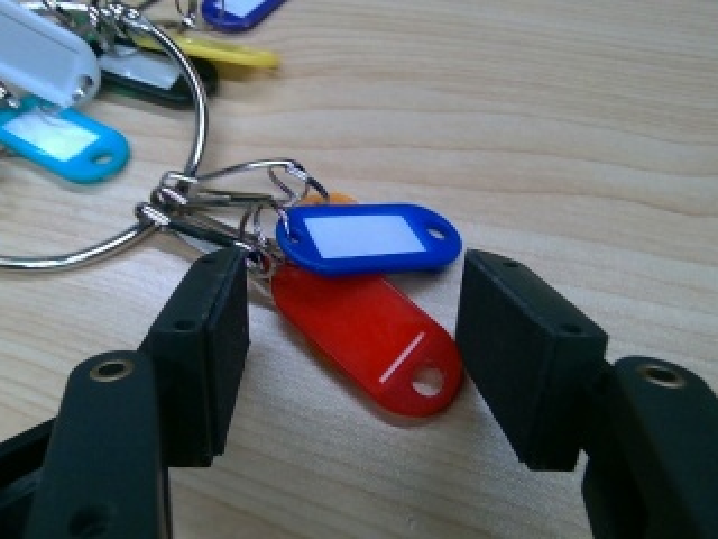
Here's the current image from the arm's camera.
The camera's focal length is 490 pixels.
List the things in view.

In view are a black gripper, a metal ring, metal clasps, several colourful plastic key tags and a light wood-grain surface.

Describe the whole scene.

A black two-fingered gripper reaches over a light wood-grain surface, with a red and a blue plastic key tag between its open jaws. The tags hang from a big metal ring by small metal clasps. More tags in several colours lie around the ring in the upper left.

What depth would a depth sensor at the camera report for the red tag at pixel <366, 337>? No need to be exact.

11 cm

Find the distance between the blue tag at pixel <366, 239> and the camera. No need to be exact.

11 cm

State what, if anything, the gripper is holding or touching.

The gripper's jaws are open around some key tags, but it doesn't appear to be holding anything firmly.

